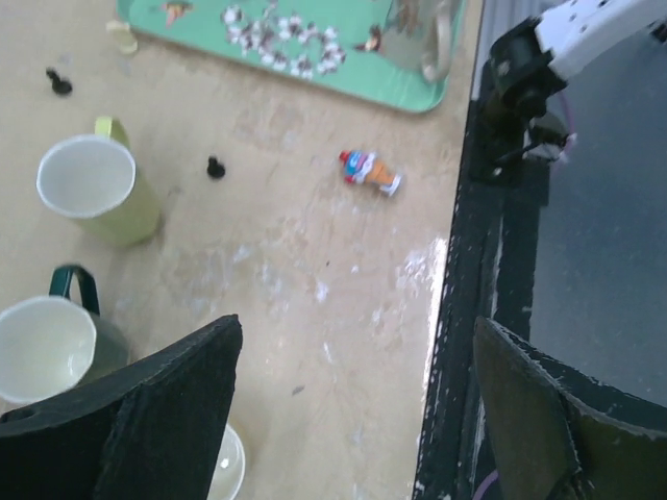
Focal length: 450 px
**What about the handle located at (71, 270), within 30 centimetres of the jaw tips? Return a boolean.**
False

